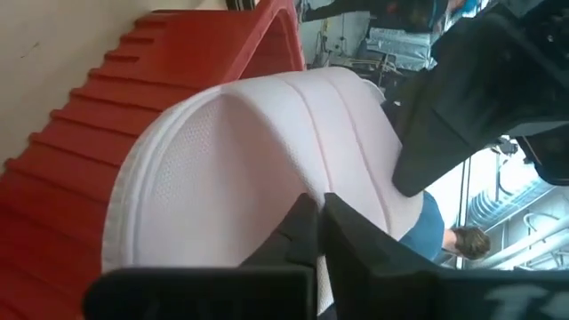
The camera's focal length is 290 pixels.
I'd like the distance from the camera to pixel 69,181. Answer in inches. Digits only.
9.9

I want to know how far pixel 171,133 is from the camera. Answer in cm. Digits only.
11.2

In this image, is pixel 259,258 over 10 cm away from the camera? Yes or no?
no

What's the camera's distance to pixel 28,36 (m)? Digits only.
0.275

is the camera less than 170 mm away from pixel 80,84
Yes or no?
no

